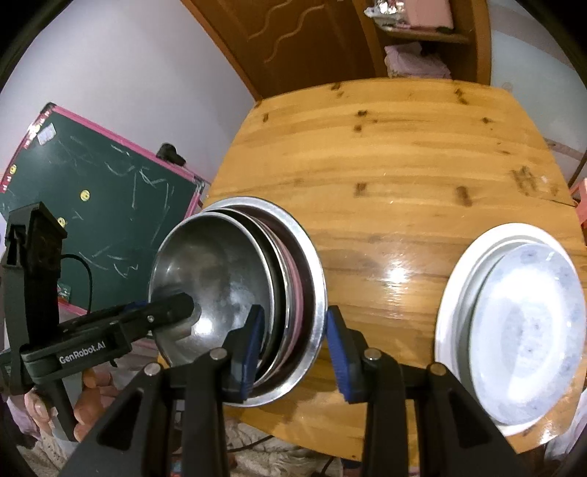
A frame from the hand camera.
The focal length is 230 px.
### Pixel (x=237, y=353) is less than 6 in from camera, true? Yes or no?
Yes

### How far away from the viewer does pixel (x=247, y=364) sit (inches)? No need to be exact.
3

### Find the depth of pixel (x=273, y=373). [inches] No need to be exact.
4

